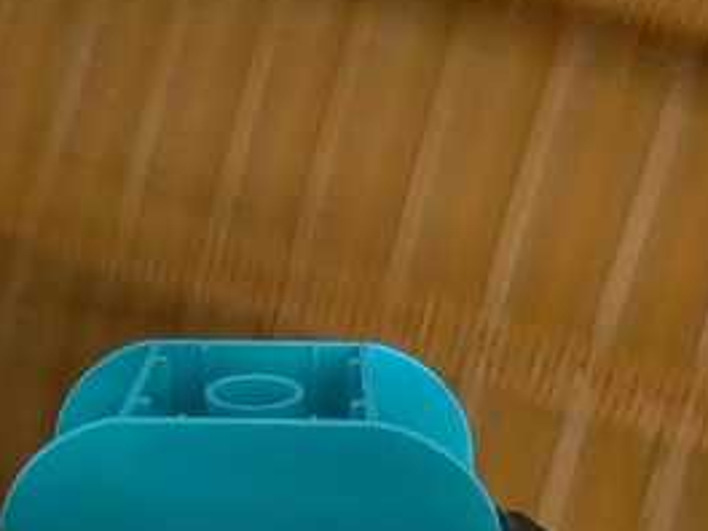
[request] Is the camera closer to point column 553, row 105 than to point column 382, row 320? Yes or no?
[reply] no
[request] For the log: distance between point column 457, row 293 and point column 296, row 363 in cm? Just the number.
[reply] 12.9
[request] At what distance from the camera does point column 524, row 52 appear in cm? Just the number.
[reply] 29.5
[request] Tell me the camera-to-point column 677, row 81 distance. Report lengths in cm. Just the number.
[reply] 29.4
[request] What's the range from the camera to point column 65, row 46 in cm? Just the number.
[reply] 29.3
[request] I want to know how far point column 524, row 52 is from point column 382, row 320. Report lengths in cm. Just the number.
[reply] 9.0
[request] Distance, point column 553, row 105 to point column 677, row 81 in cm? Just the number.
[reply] 3.3
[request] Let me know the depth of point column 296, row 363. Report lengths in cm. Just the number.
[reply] 16.9
